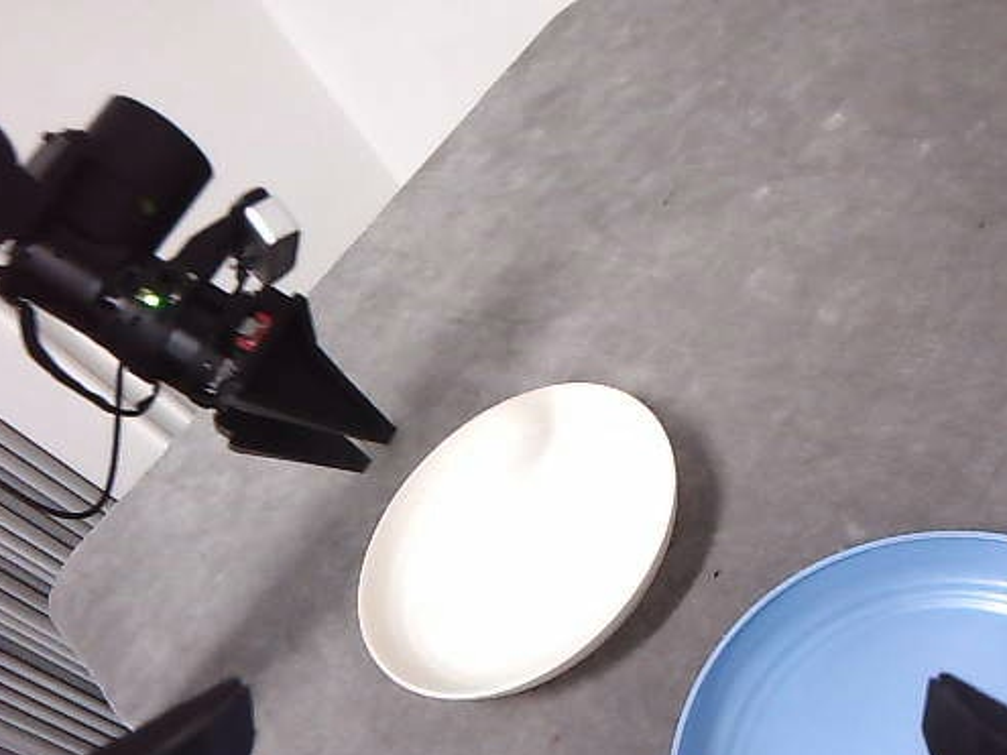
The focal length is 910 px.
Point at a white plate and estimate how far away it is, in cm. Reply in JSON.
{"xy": [519, 544], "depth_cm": 51.0}
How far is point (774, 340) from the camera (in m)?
0.518
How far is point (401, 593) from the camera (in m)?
0.520
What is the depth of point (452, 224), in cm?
78.1
